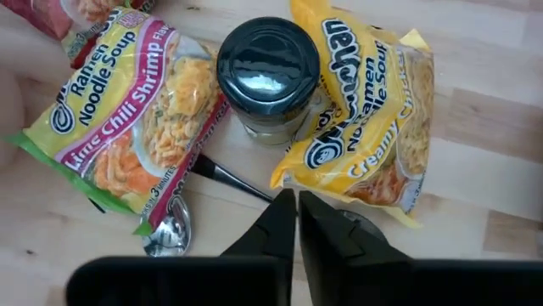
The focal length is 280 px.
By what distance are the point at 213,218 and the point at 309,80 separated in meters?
0.14

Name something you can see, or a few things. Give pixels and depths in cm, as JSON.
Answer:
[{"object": "black-lidded jar", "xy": [267, 72], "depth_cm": 11.3}, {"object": "yellow Creamy Chicken ramen packet", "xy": [372, 127], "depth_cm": 15.5}, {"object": "spoon", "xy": [170, 229], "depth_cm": 18.7}, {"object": "Lime Chili Shrimp ramen packet", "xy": [127, 119], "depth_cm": 17.4}]

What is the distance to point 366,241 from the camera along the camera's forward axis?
6.4cm

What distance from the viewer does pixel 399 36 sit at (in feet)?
0.73

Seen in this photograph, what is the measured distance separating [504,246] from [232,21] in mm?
275

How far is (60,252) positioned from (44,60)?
0.519 feet

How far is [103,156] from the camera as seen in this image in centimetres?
17.5

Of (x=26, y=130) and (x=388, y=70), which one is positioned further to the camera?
(x=26, y=130)

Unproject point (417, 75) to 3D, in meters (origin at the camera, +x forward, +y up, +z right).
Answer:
(0.173, 0.050, 0.092)

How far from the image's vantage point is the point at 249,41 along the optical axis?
0.12m

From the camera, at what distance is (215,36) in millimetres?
227

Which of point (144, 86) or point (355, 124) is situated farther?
point (144, 86)

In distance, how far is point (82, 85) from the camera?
17.3 centimetres

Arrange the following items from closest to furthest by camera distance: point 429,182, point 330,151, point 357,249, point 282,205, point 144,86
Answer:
point 357,249, point 282,205, point 330,151, point 144,86, point 429,182

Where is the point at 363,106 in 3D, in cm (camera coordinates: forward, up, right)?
(14.1, 2.4, 4.8)

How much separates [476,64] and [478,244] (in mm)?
141

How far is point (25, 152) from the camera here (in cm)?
22.1

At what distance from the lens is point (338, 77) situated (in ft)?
0.48
